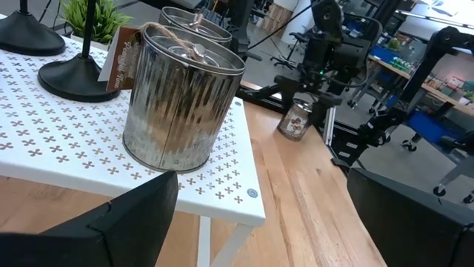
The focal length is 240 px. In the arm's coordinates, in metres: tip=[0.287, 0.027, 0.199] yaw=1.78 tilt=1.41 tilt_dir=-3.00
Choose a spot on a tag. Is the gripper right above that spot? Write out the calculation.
Tag: at (119, 70)
Spot straight below the gripper: (212, 265)
Gap right in the image ≈ -0.101 m
Gap up in the image ≈ 0.091 m
Image right, in the arm's axes = (cos(yaw), sin(yaw)) = (cos(1.78), sin(1.78)) = (-0.208, 0.978)
Image up, in the arm's axes = (-sin(yaw), cos(yaw)) = (-0.978, -0.208)
Move = gap right * image right + gap up * image up = -0.101 * (-0.208, 0.978) + 0.091 * (-0.978, -0.208) = (-0.068, -0.118) m
New position = tip + move = (0.287, 0.027) + (-0.068, -0.118) = (0.219, -0.091) m
Length of the move = sqrt((-0.068)^2 + (-0.118)^2) = 0.136 m
Lined up (within 0.02 m)? 0.136 >= 0.02, so no
